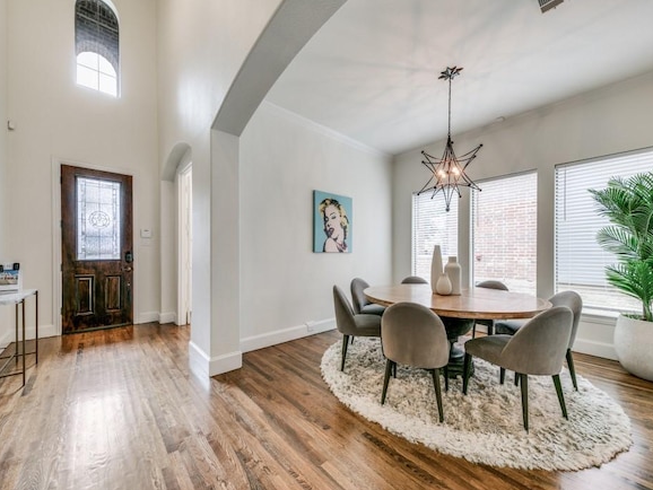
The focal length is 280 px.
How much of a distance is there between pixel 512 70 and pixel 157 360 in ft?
15.5

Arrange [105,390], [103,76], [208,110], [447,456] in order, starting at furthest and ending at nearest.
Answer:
[103,76]
[208,110]
[105,390]
[447,456]

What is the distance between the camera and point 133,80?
14.5ft

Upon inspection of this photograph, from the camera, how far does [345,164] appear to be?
4.58 meters

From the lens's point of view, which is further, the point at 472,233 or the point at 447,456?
the point at 472,233

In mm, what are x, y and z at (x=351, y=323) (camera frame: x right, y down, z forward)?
(233, 737, 2625)

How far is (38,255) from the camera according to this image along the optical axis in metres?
3.58

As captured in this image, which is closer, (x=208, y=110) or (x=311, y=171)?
(x=208, y=110)

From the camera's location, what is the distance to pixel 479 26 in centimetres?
238

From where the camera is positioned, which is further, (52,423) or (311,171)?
(311,171)

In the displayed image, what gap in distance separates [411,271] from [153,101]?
5.16 meters

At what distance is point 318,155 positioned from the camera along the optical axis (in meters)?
4.18

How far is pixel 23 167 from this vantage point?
3.52 metres

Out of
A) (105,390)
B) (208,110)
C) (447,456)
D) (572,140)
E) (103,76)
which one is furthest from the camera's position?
(103,76)

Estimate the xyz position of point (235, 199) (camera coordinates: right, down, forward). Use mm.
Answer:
(-905, -447, 2807)

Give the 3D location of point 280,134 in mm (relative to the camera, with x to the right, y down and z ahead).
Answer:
(-603, -1428, 3734)

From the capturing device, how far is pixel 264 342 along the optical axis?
343cm

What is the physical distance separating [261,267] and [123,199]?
2.57 m

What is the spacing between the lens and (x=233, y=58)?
7.42 feet

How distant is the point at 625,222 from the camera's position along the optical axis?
2768 mm

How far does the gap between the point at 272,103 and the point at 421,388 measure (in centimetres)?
353

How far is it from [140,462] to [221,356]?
1.15 meters

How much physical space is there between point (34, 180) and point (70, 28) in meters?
2.20
